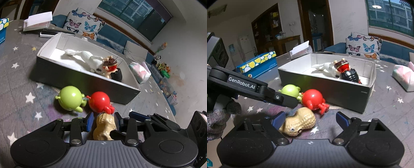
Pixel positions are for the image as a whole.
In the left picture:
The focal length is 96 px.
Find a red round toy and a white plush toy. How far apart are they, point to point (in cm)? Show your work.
Red round toy: at (100, 102), depth ≈ 20.1 cm
White plush toy: at (89, 58), depth ≈ 29.5 cm
Difference across the image ≈ 13.5 cm
Depth difference = 29.5 - 20.1 = 9.4 cm
Distance = √(difference across the image² + depth difference²) = √(13.5² + 9.4²) = 16.5 cm
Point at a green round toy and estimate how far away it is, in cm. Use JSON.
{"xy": [70, 98], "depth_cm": 16.6}
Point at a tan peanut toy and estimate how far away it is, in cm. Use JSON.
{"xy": [104, 127], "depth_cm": 17.6}
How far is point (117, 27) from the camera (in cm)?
191.8
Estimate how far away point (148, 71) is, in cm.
50.5
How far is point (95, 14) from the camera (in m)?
1.57
